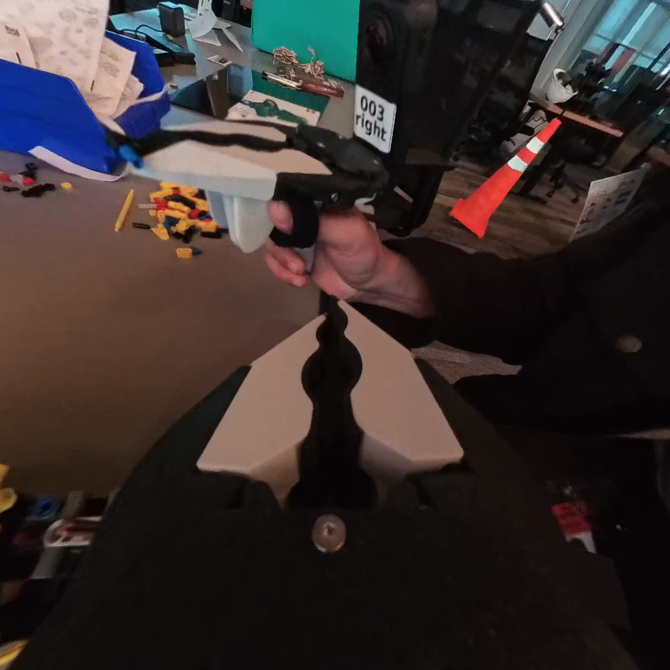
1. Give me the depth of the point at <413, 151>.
Approximately 80.6 cm.
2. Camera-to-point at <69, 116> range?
Approximately 32.0 cm.
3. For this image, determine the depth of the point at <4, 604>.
Approximately 13.2 cm.
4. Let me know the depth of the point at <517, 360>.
Approximately 36.1 cm.
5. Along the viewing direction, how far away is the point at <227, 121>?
Approximately 17.5 cm.
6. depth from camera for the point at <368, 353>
Approximately 10.0 cm.
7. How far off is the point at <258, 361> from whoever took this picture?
Approximately 9.6 cm.
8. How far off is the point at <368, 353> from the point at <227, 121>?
Approximately 17.6 cm.
